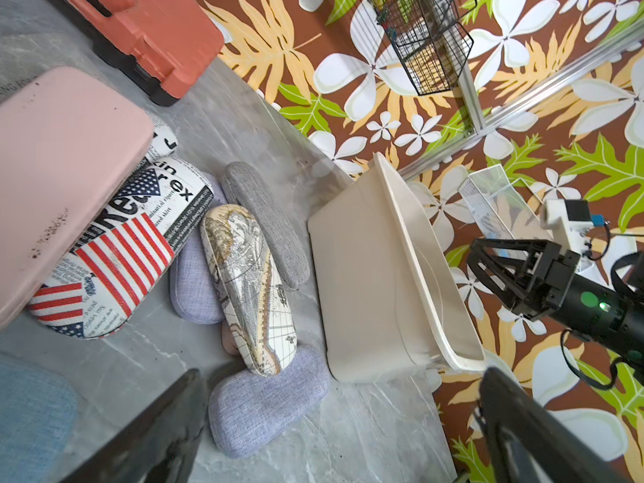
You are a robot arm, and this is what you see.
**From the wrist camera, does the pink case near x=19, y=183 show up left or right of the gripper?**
left

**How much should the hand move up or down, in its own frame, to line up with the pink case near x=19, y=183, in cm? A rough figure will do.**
3 cm up

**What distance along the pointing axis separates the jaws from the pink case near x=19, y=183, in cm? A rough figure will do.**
10 cm

